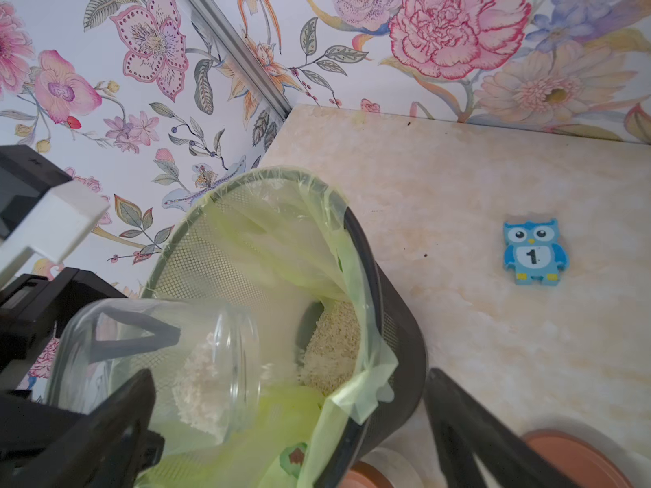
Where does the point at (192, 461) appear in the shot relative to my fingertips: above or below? In the shot, the point at (192, 461) is below the fingertips.
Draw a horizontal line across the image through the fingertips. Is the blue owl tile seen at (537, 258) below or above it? In the image, the blue owl tile seen at (537, 258) is above the fingertips.
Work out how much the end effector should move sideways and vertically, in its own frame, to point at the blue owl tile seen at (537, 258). To line the gripper up with the blue owl tile seen at (537, 258) in its own frame, it should move 27.5 cm to the right and 7.0 cm down.
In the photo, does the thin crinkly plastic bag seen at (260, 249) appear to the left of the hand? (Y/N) Y
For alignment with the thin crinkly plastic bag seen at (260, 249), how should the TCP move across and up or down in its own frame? The alignment correction needed for the thin crinkly plastic bag seen at (260, 249) in gripper coordinates is 3.3 cm to the left and 6.0 cm down.
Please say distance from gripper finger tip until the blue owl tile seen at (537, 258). From the end effector fingertips to the blue owl tile seen at (537, 258) it is 34.6 cm.
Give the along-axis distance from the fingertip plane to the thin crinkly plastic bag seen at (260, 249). Counting only the direction the gripper points, the thin crinkly plastic bag seen at (260, 249) is ahead of the jaw tips by 19.8 cm.
